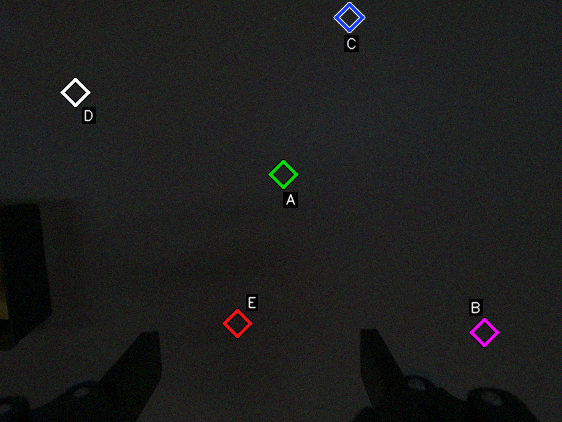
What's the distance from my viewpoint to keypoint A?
Around 59.6 cm.
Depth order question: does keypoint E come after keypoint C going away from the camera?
yep
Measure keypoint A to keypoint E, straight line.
It's about 29.5 cm.
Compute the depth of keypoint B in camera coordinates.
62.6 cm, roughly.
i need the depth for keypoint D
About 59.0 cm.
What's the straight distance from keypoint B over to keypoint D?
I get 85.5 cm.
